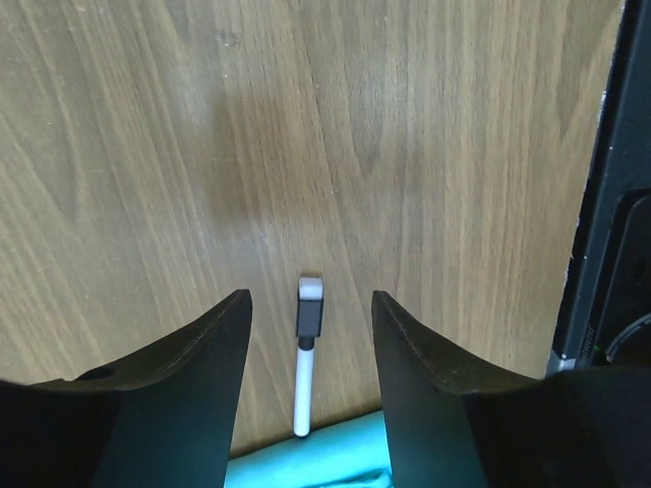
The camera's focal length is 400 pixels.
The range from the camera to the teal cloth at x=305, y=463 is 0.24 m.
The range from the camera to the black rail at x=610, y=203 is 0.20 m.
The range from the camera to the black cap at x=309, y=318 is 0.20 m.
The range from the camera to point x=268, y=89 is 0.16 m.
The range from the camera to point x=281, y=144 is 0.17 m.
